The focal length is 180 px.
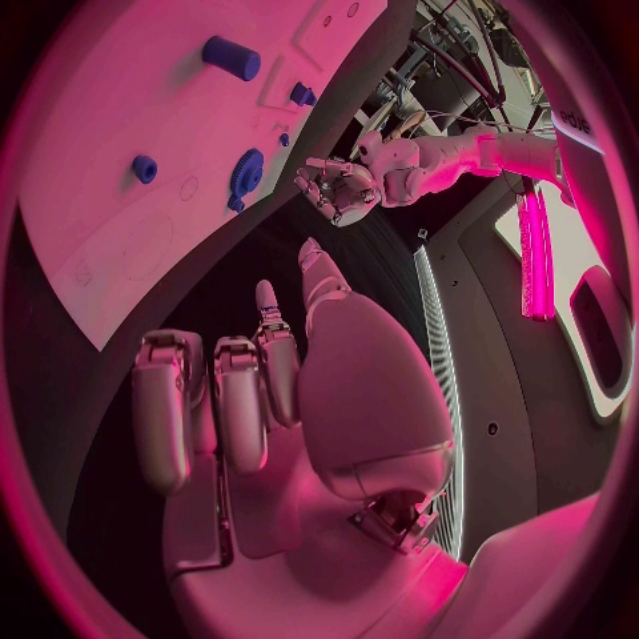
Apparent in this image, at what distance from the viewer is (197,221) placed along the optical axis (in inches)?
7.42

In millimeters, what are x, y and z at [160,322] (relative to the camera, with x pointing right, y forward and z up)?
(-256, 232, -5)

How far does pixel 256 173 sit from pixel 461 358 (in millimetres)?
1849

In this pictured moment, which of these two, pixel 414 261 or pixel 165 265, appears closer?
pixel 165 265

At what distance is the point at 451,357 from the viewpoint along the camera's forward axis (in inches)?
55.03

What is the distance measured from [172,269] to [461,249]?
8.701 feet

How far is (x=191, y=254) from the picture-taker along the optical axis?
9.29 inches

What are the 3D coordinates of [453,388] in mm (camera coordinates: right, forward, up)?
(1210, 1246, -481)

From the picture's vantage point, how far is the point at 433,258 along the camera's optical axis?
218.1 centimetres

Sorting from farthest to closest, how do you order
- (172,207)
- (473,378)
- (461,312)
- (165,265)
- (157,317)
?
1. (461,312)
2. (473,378)
3. (157,317)
4. (165,265)
5. (172,207)

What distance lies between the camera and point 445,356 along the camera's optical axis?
145.4 centimetres

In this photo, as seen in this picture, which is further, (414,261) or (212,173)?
(414,261)

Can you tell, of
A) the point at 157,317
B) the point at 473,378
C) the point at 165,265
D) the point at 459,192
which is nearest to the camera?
the point at 165,265

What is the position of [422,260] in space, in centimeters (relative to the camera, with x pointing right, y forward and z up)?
(159.2, 231.1, 69.8)

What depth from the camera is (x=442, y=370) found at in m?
1.401

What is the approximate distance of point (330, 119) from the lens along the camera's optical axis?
1.151ft

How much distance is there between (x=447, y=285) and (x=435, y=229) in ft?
3.111

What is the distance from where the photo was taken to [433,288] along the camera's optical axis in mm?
1970

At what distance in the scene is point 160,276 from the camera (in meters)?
0.171

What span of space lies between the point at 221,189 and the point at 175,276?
125 millimetres

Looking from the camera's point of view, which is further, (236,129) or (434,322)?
(434,322)

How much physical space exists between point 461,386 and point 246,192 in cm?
177.6

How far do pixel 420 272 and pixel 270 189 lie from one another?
256.5 centimetres
